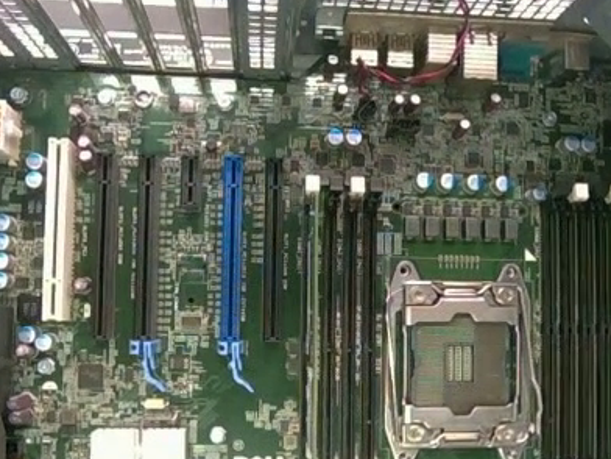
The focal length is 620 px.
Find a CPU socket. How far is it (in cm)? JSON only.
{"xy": [462, 389], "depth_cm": 31.2}
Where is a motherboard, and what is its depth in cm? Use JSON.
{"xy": [292, 291], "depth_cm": 30.8}
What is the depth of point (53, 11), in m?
0.25
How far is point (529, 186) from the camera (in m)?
0.32
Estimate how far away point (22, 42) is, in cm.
27.4
